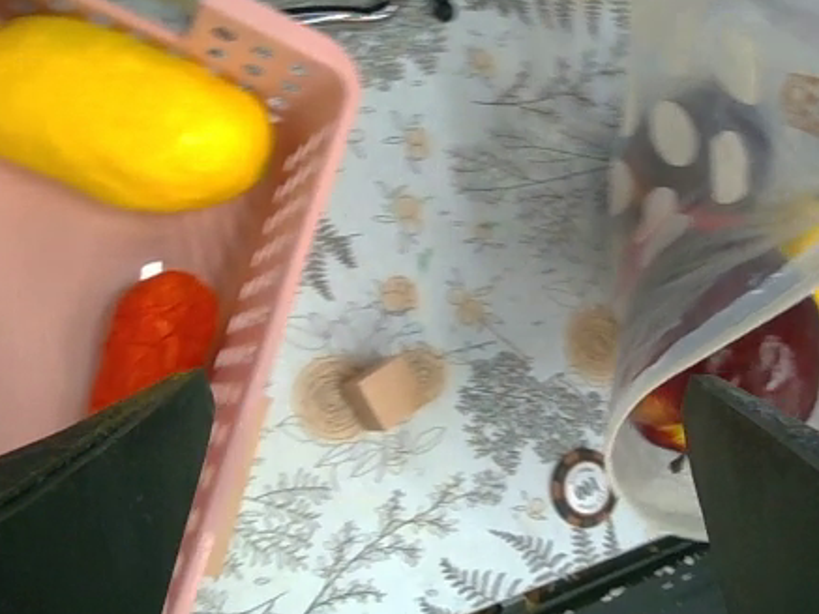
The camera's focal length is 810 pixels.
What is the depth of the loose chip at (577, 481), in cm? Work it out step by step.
Physical span ≈ 4.0 cm
Opposite edges: (569, 452), (591, 527)
Span in pixels = sqrt((591 - 569)^2 + (527 - 452)^2) = 78 px
Depth = focal length * physical span / span in pixels = 810 * 4.0 / 78 = 41.5 cm
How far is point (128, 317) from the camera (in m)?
0.304
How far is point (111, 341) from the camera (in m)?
0.304
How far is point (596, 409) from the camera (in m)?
0.425
